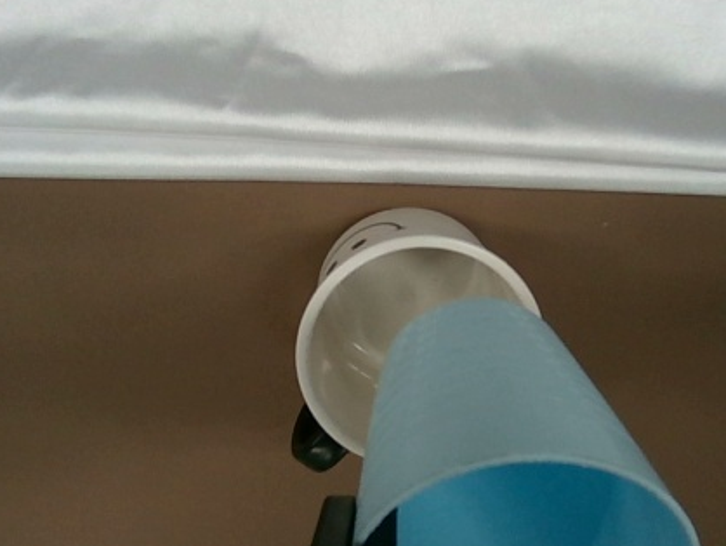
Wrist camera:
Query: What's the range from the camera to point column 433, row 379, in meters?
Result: 0.159 meters
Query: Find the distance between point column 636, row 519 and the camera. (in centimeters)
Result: 15.0 centimeters
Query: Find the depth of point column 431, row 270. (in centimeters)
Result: 32.1 centimeters
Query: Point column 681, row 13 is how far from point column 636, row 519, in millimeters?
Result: 236 millimeters
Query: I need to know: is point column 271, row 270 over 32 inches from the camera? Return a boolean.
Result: false
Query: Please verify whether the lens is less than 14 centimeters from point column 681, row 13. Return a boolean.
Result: false
